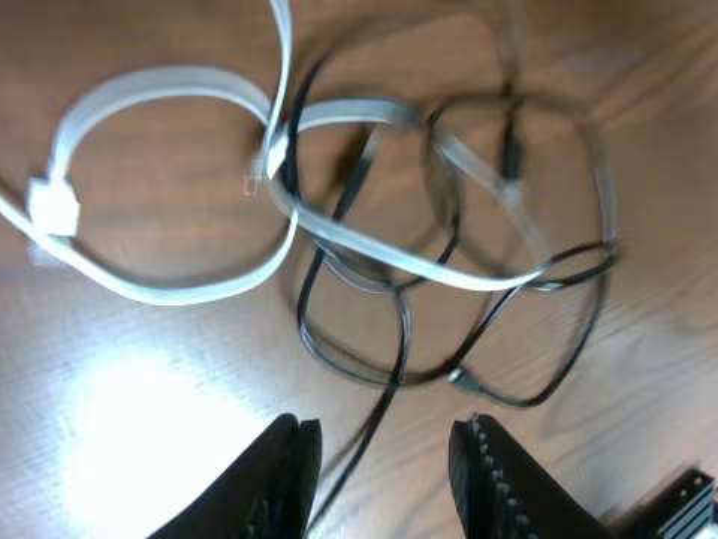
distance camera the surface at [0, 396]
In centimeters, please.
Depth: 20 cm.
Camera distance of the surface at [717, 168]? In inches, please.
16 in from the camera.
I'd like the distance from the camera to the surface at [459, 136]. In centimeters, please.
Its depth is about 27 cm.
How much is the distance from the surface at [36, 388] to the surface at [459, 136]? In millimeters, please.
Somewhere around 233 mm.
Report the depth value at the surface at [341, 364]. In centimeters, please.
The surface at [341, 364] sits about 27 cm away.
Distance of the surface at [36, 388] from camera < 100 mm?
No
